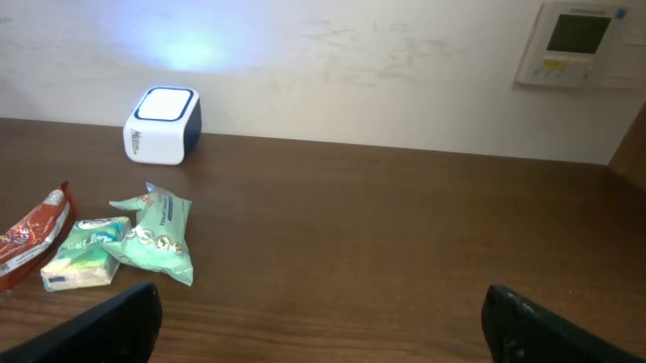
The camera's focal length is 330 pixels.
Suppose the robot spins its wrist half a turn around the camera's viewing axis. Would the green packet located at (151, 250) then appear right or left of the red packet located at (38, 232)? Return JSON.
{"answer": "left"}
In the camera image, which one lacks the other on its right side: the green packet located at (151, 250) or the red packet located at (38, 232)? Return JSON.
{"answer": "the green packet"}
